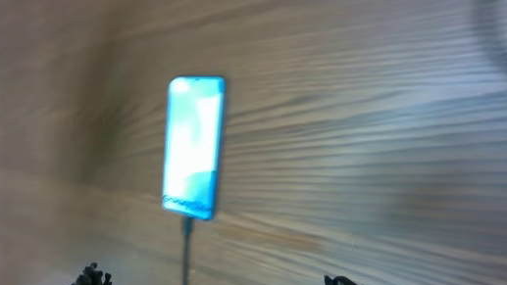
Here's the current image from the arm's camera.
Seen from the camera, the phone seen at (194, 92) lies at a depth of 35.4 cm.
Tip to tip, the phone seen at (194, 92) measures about 15.9 cm.
